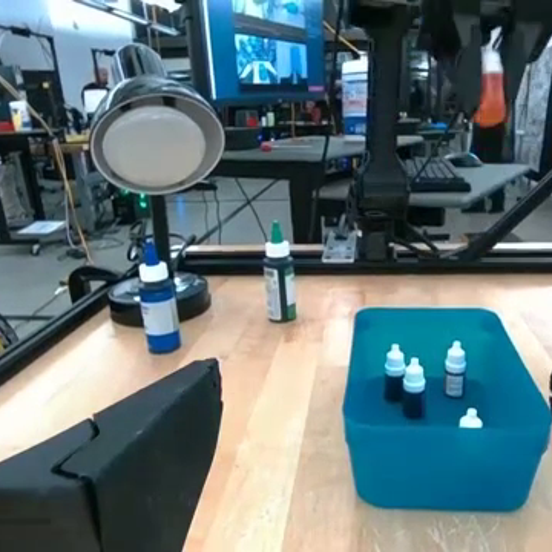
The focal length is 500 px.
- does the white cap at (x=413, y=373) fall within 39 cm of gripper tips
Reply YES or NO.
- YES
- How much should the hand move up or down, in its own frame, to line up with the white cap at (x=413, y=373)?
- 15.3 cm down
